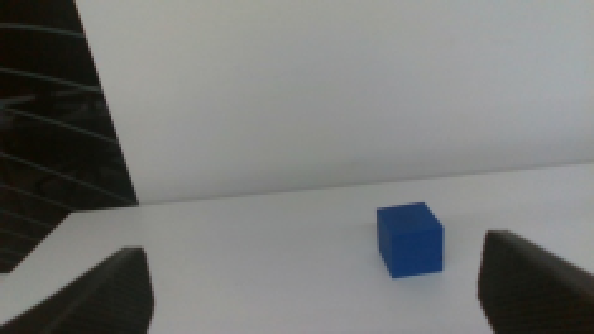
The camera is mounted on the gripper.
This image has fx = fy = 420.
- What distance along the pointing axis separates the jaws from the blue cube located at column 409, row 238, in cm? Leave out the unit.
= 23.6
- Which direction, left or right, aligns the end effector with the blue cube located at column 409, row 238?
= right
